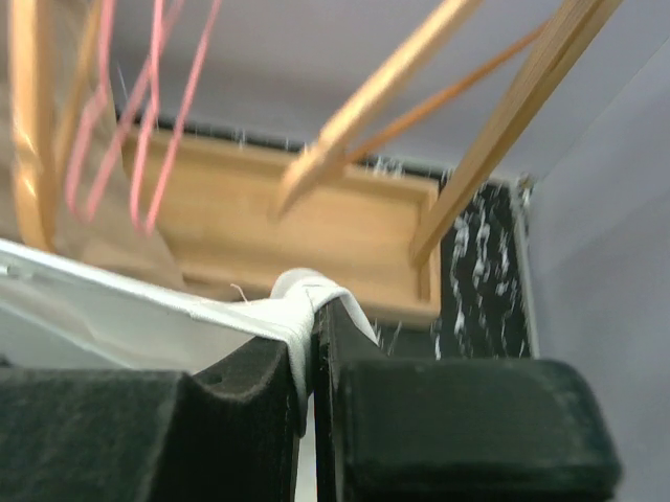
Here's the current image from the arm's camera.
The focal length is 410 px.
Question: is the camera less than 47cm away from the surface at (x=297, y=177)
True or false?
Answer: true

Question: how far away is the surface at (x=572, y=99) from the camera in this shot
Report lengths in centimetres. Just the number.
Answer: 63.8

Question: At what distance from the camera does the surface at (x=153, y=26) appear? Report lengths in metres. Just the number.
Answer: 0.618

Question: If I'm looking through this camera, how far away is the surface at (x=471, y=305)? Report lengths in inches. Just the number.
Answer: 25.1

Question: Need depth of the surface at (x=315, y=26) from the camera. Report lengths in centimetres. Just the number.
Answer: 59.7

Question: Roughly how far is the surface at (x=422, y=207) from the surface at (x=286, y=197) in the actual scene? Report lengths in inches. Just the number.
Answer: 18.8

